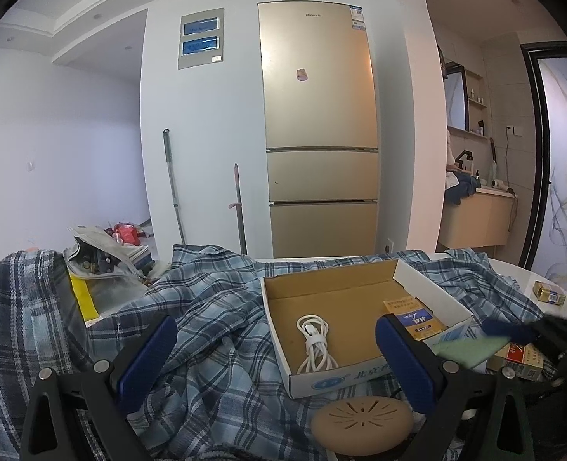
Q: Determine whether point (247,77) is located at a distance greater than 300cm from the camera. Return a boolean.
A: false
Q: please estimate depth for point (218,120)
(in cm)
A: 142.6cm
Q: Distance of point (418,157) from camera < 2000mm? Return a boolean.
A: true
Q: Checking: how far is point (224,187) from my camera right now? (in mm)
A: 1573mm
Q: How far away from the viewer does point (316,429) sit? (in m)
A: 0.127m
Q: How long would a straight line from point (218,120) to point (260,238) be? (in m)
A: 0.871m
